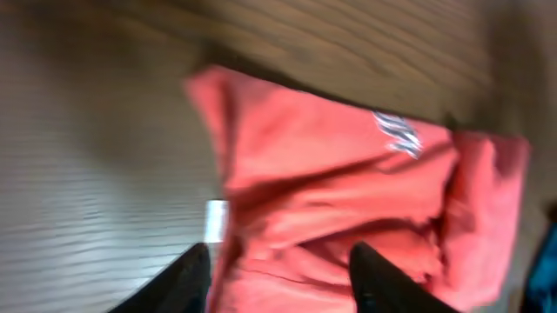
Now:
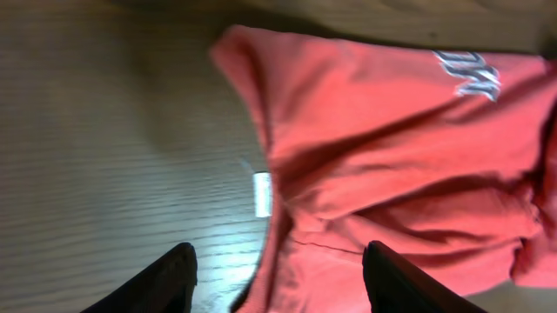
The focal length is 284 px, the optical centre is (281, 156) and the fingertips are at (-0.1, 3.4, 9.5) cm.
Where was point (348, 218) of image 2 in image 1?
[292, 248]
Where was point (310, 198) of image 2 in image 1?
[261, 228]
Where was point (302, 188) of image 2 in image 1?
[255, 218]
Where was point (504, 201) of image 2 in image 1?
[416, 241]
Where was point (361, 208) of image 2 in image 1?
[304, 240]
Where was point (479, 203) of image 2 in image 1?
[398, 242]
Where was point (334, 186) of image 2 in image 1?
[283, 218]
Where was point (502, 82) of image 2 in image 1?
[421, 143]
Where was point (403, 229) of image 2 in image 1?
[336, 261]
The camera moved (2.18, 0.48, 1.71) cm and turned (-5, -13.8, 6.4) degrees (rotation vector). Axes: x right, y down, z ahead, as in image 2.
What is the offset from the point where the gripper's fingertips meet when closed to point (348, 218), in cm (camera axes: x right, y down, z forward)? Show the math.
Same point in image 1: (292, 248)
Lens distortion: small
Without the rotation = (292, 248) rotated by (5, 13.8, -6.4) degrees = (371, 219)
Disparity in x = 371 - 348 = 23 px
Pixels from centre = 371 - 281 = 90 px
Depth = (focal length * move right - pixels from centre * move ahead) / disparity = (284 * 2.18 - 90 * 1.71) / 23 = (619.12 - 153.9) / 23 = 465.22 / 23 = 20.2 cm
Right of the camera = (x - centre x) * depth / focal length = (348 - 281) * 20.2 / 284 = 4.8 cm
Down from the camera = (y - centre y) * depth / focal length = (218 - 156) * 20.2 / 284 = 4.4 cm
From the fingertips = (right, down, depth) - fingertips = (4.8, 4.4, 20.2) - (-0.1, 3.4, 9.5) = (4.9, 1.0, 10.7) cm
Between the fingers? no
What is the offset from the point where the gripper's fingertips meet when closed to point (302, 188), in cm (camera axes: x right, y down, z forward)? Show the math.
Same point in image 1: (255, 218)
Lens distortion: small
Without the rotation = (255, 218) rotated by (5, 13.8, -6.4) degrees = (329, 192)
Disparity in x = 329 - 302 = 27 px
Pixels from centre = 329 - 281 = 48 px
Depth = (focal length * move right - pixels from centre * move ahead) / disparity = (284 * 2.18 - 48 * 1.71) / 27 = (619.12 - 82.08) / 27 = 537.04 / 27 = 19.9 cm
Right of the camera = (x - centre x) * depth / focal length = (302 - 281) * 19.9 / 284 = 1.5 cm
Down from the camera = (y - centre y) * depth / focal length = (188 - 156) * 19.9 / 284 = 2.2 cm
From the fingertips = (right, down, depth) - fingertips = (1.5, 2.2, 19.9) - (-0.1, 3.4, 9.5) = (1.6, -1.2, 10.4) cm
Between the fingers? no
